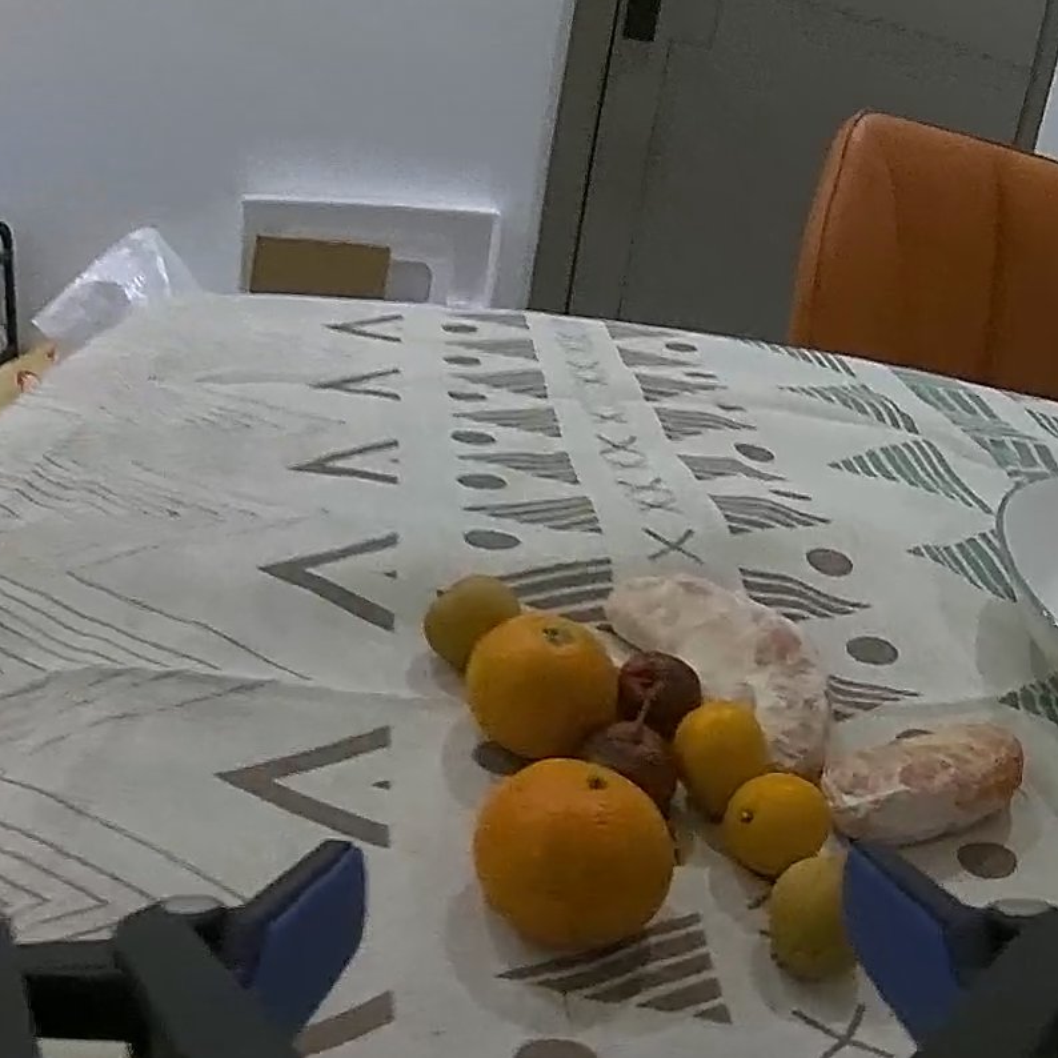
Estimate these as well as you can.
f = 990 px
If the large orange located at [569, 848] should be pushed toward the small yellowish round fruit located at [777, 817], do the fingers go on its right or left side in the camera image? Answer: Left
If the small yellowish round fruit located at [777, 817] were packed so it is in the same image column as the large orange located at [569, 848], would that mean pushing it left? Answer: Yes
